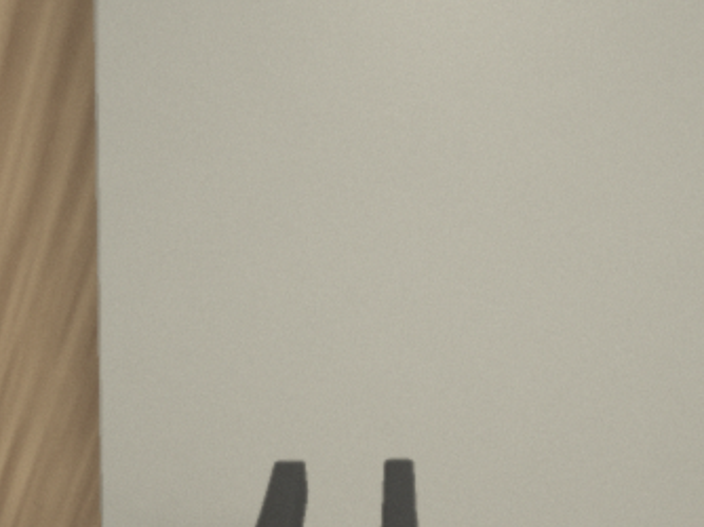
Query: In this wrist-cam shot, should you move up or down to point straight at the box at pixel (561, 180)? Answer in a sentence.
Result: From the wrist cam's viewpoint, getting the tool on the box means going up.
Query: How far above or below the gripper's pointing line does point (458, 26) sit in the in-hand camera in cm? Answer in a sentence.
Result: Measured in the wrist cam image, point (458, 26)'s vertical distance from the end effector's aim line is 5.1 cm up.
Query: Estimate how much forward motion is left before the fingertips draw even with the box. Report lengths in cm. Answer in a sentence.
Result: The gripper's remaining advance to be level with the box is 4.3 cm.
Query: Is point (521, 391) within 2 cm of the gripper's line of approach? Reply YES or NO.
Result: NO
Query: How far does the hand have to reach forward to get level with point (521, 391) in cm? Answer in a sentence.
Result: Counting only the direction the gripper points, point (521, 391) is ahead of the jaw tips by 4.3 cm.
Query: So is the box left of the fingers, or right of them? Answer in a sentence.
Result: The lateral correction needed for the box is to the right.
